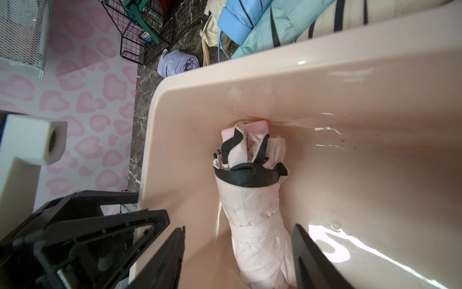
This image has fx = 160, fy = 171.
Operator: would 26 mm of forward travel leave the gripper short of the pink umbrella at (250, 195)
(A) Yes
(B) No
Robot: A
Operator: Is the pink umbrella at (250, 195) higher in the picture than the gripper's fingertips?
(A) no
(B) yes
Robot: B
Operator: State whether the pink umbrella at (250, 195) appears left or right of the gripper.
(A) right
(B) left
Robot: A
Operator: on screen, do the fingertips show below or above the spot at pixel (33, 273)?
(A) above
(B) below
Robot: A
